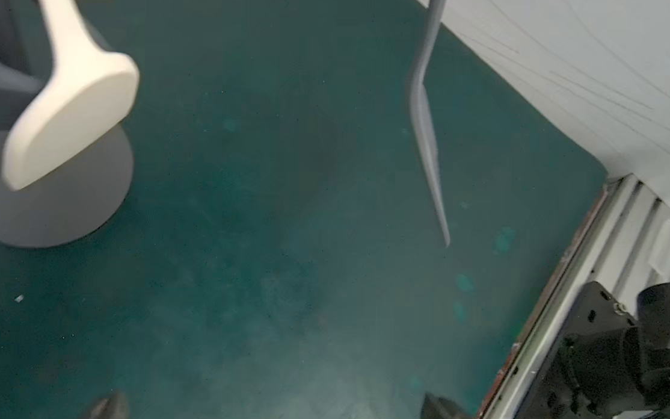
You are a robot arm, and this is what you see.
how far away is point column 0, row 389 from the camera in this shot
~24.4 centimetres
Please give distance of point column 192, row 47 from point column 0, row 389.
~33.5 centimetres
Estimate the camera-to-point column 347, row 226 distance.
~40.0 centimetres
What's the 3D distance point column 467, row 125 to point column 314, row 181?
~23.1 centimetres
